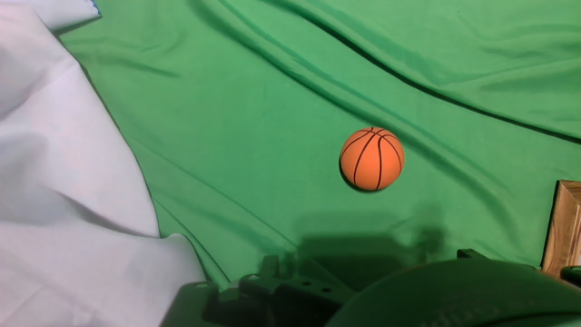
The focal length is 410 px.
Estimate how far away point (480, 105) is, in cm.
41.5
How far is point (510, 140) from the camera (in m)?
0.421
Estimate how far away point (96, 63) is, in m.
0.426
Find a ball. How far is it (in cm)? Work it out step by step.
Position in the image: (372, 159)
Opposite edges: (339, 158), (404, 158)
Apparent size = 404 - 339 = 65 px
Physical size ≈ 5.9 cm
Distance = focal length * physical size / apparent size = 410 * 5.9 / 65 = 37.2 cm
